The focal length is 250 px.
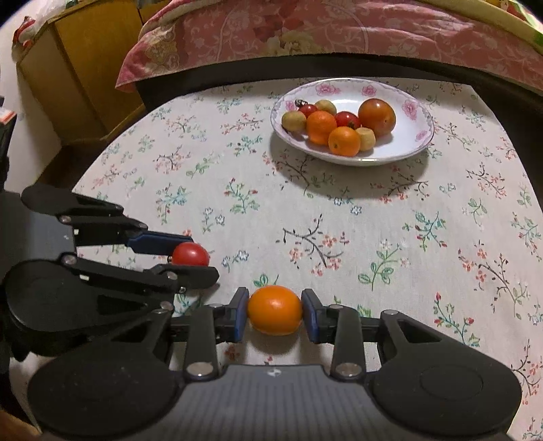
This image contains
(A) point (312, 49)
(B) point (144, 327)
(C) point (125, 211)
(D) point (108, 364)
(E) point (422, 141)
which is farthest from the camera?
(A) point (312, 49)

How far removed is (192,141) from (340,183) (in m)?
0.21

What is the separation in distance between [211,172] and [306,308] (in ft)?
0.67

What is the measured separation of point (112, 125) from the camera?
2.293 ft

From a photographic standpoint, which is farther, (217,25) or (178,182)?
(217,25)

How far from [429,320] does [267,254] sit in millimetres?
136

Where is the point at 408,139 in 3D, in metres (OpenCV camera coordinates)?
(0.146, -0.105, 0.234)

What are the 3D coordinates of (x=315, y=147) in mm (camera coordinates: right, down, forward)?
(43, -92, 248)

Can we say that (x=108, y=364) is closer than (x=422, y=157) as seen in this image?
Yes

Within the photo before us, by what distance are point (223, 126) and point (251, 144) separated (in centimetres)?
7.1

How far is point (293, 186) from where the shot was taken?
23.8cm

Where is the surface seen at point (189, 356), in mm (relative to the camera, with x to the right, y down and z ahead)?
(-23, 33, 61)

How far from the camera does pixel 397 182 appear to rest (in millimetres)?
220

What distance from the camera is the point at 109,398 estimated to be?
3.8cm

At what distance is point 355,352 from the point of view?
64 millimetres

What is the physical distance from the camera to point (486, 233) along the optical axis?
0.17 metres

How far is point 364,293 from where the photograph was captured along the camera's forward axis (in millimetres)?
170

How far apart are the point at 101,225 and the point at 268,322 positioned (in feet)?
0.41

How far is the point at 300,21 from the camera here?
0.28m

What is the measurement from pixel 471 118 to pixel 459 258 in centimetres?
25.4

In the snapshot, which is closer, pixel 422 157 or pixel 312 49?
pixel 422 157

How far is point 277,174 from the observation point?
0.25 meters

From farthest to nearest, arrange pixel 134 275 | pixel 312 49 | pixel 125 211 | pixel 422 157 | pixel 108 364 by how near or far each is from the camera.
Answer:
1. pixel 312 49
2. pixel 125 211
3. pixel 422 157
4. pixel 134 275
5. pixel 108 364
